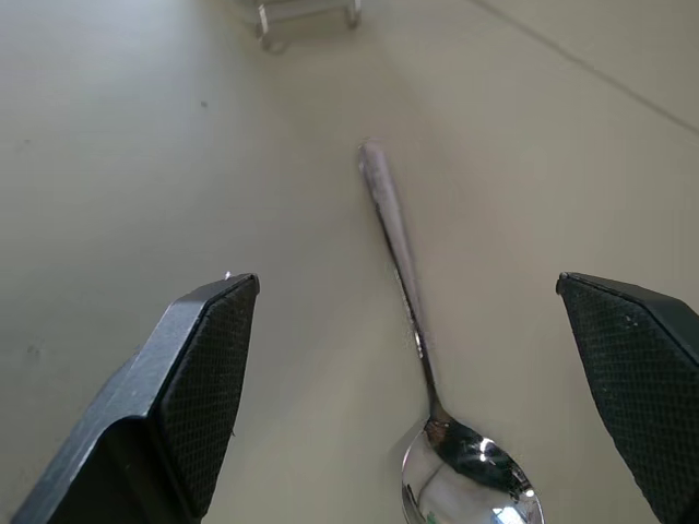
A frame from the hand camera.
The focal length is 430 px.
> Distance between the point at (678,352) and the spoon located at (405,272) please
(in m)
Approximately 0.116 m.
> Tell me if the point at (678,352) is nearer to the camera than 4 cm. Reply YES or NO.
NO.
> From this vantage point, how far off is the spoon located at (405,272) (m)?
Approximately 0.177 m.
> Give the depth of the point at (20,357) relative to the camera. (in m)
Approximately 0.144 m.
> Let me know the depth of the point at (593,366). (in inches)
Approximately 3.5 in.
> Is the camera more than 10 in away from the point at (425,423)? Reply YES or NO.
NO.
